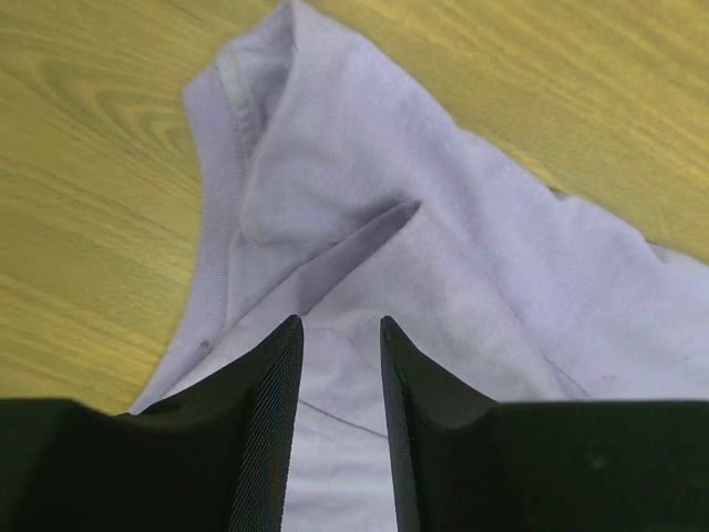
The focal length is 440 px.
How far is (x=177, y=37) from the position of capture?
0.165m

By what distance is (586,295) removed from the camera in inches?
7.84

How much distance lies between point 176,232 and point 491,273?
0.139m

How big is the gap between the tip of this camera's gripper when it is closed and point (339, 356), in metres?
0.058

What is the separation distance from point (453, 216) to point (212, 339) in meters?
0.122

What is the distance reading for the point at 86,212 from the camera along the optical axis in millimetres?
180

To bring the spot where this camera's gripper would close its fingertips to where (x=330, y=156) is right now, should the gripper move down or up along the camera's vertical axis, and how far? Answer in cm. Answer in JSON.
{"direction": "up", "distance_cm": 6.5}

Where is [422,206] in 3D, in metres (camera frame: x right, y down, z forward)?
(0.027, -0.027, 0.182)

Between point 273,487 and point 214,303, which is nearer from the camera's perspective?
point 273,487

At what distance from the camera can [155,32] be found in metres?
0.164

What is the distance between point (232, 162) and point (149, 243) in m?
0.051

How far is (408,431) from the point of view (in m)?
0.070

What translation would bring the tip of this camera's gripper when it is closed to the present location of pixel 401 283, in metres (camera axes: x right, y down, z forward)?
(0.025, -0.014, 0.035)

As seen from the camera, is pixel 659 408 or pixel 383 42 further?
pixel 383 42

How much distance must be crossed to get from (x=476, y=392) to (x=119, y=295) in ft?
0.550

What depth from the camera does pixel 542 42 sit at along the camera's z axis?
0.572 ft

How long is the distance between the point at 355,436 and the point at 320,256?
0.092 m

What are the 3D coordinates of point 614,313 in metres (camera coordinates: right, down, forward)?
(0.122, 0.020, 0.204)

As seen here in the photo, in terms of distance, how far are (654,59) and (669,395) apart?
162mm

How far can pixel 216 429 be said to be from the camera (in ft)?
0.200

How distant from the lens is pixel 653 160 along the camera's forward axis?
7.49 inches

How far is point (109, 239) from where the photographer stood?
184mm

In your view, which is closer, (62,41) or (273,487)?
(273,487)

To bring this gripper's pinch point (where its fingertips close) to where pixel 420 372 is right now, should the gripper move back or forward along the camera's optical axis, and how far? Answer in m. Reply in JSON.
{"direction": "back", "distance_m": 0.056}

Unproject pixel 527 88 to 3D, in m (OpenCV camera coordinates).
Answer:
(0.071, -0.076, 0.179)

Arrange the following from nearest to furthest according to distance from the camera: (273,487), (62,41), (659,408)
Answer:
(659,408) < (273,487) < (62,41)

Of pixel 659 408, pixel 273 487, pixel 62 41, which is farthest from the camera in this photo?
pixel 62 41
